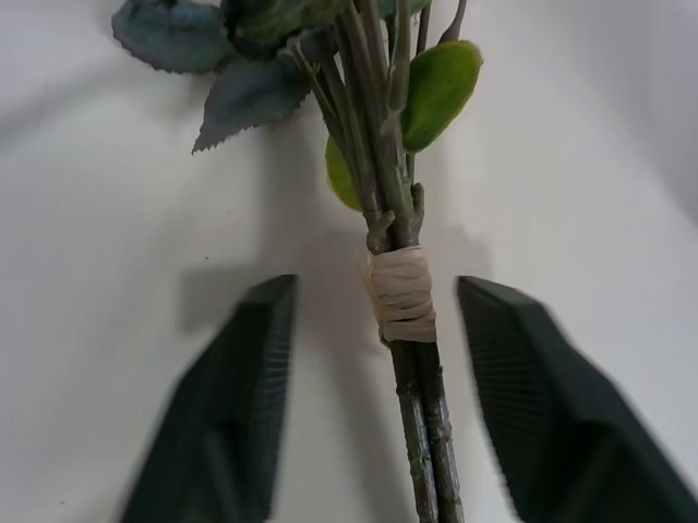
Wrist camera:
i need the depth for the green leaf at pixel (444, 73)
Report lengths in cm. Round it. 10
